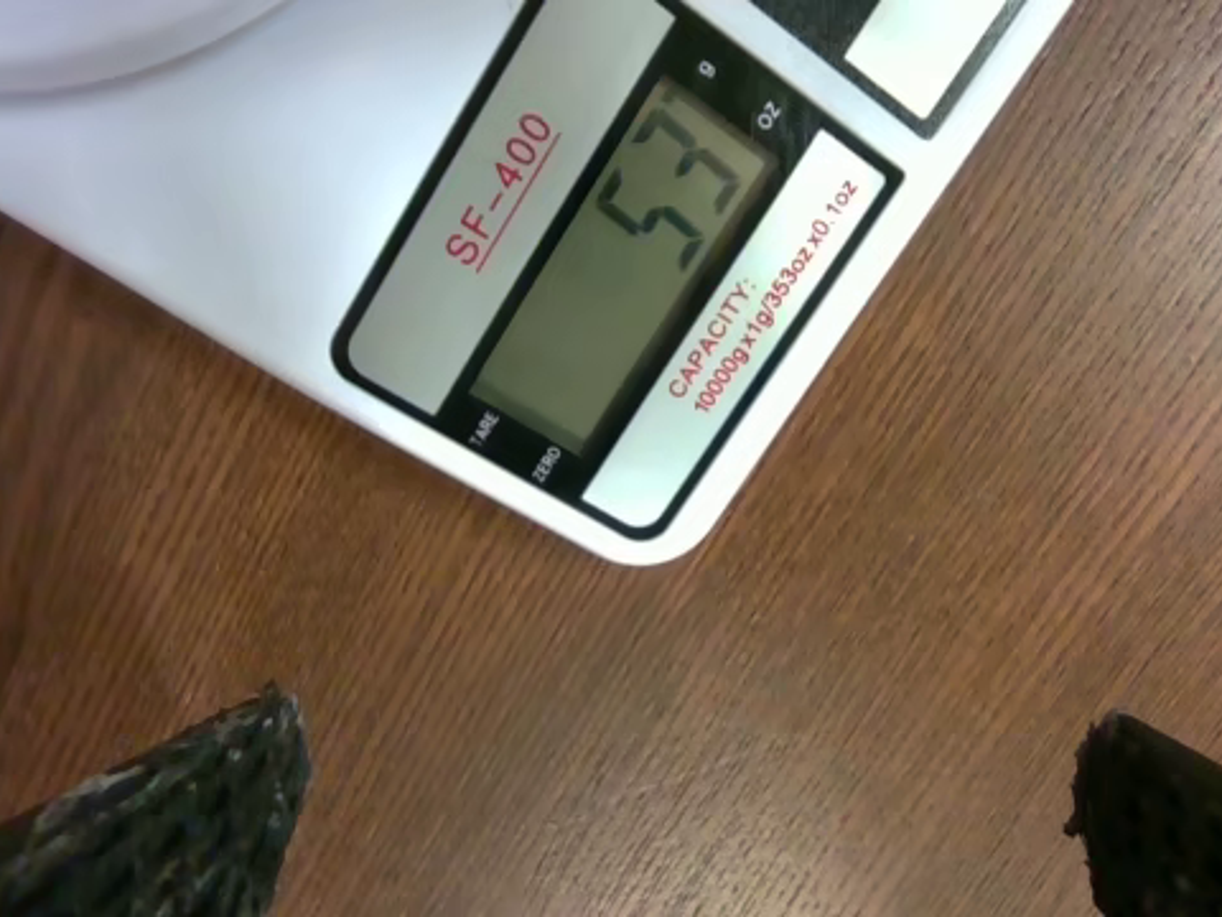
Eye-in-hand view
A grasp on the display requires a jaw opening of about 19 millimeters.
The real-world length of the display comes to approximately 52 millimeters.
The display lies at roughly 117 millimeters from the camera.
